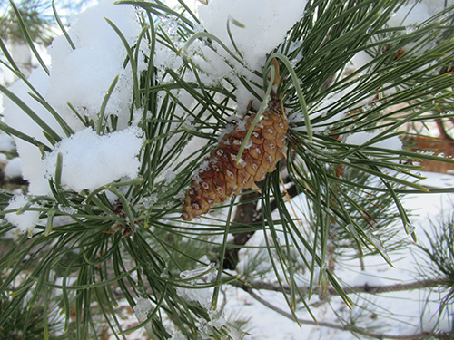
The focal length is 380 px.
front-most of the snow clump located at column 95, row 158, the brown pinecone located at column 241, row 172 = snow clump
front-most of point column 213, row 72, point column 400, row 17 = point column 213, row 72
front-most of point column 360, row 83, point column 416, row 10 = point column 360, row 83
